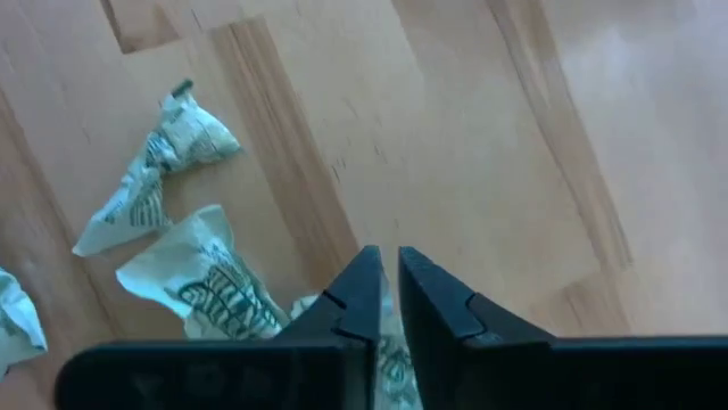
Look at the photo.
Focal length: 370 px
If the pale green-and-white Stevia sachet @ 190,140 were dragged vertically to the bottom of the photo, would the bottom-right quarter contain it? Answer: no
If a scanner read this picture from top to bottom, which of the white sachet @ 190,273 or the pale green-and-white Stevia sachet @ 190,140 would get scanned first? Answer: the pale green-and-white Stevia sachet
